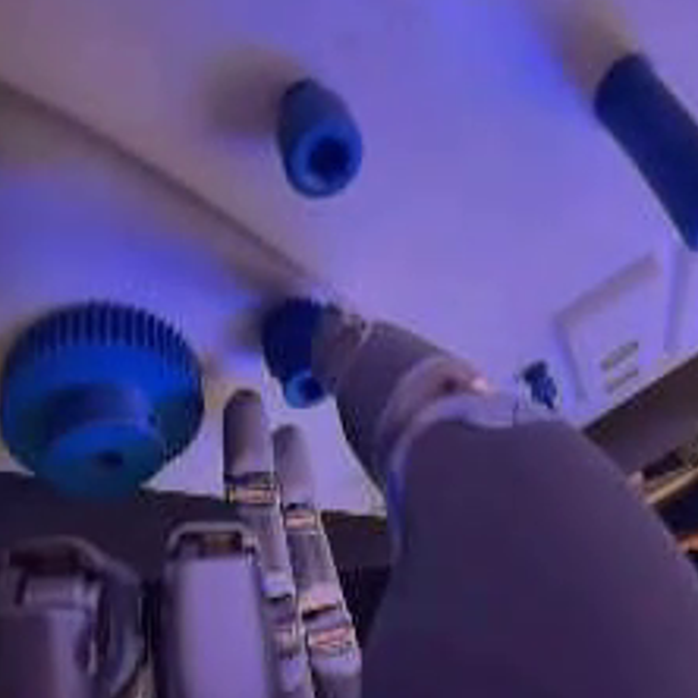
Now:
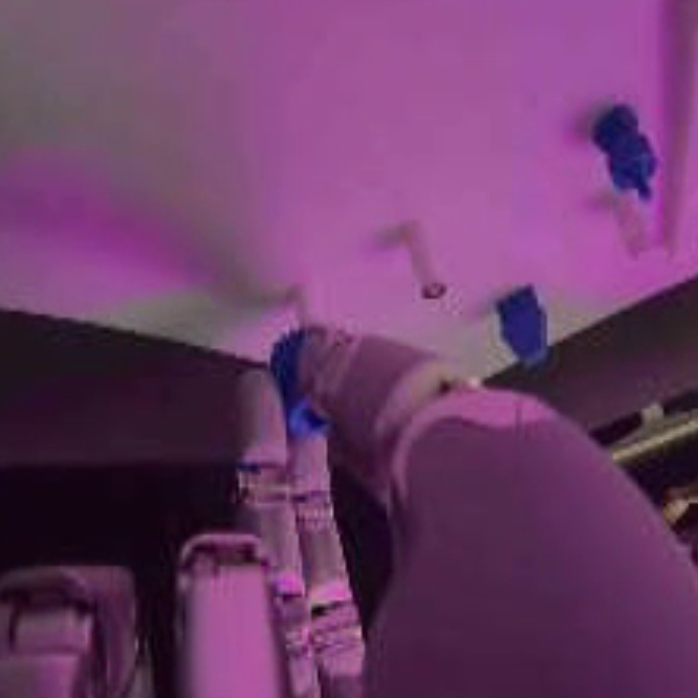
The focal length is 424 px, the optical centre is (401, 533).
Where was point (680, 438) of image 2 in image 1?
[667, 495]
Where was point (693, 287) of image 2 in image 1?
[619, 411]
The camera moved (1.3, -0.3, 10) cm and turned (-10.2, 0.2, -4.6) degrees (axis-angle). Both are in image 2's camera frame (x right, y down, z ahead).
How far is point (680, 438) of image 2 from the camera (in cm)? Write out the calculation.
Same point in image 1: (667, 495)
Lens distortion: too large to triangulate
Estimated depth ≈ 128.3 cm
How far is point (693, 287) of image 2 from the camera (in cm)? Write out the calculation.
Same point in image 1: (619, 411)
Lens distortion: too large to triangulate
Estimated depth ≈ 20.6 cm
